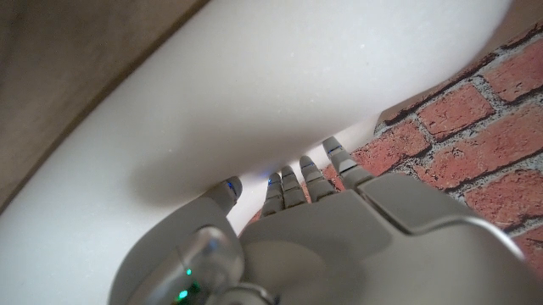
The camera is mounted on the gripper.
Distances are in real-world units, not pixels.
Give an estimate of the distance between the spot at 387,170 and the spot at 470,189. 11.1 centimetres
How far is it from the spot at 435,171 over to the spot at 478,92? 13.1 centimetres
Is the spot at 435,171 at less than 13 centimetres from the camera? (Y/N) N
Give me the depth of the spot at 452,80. 31.5 centimetres
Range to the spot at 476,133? 29.6 centimetres
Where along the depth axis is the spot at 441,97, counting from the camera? 31.9 centimetres
